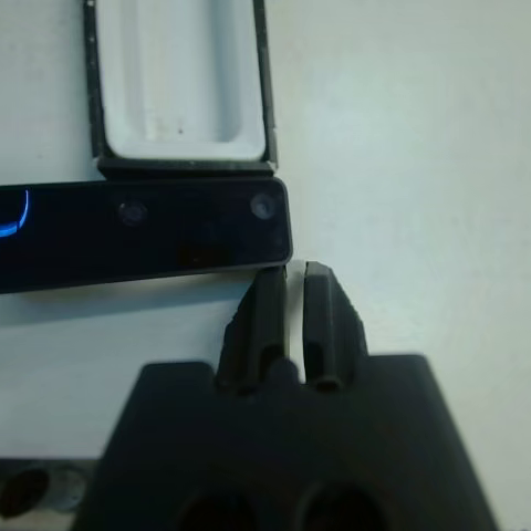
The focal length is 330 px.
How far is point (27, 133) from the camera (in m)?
0.098
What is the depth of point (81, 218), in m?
0.081
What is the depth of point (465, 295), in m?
0.140
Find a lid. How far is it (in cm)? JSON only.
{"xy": [179, 93], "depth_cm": 10.6}
